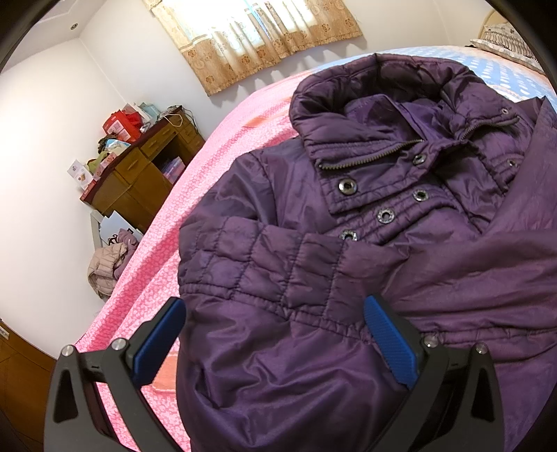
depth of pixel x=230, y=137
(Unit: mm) 416
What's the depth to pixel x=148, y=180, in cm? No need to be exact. 122
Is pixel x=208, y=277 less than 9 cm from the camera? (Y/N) N
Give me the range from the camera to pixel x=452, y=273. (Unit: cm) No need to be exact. 8
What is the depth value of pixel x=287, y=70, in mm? 1380
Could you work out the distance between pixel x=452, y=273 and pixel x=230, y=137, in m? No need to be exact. 0.45
